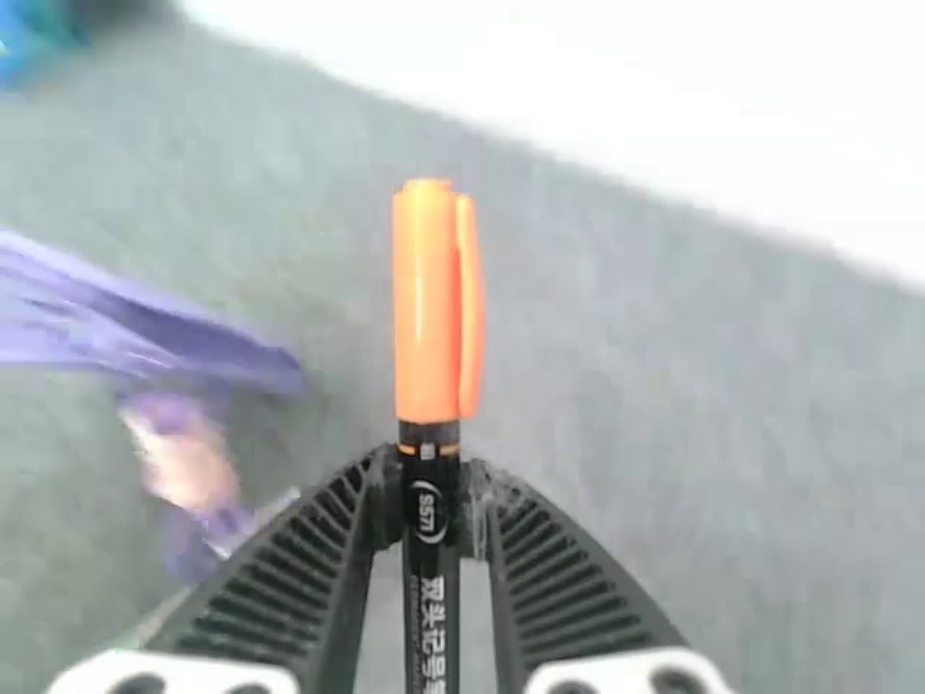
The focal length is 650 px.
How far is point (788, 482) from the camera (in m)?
0.34
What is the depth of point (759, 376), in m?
0.38
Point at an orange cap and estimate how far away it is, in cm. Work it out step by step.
Pixel: (438, 295)
Endpoints: (438, 181), (438, 421)
Span in pixels = 421 - 181 = 240 px
True span ~ 4.2 cm
Depth = focal length * true span / span in pixels = 650 * 4.2 / 240 = 11.4 cm
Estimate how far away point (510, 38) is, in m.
0.45
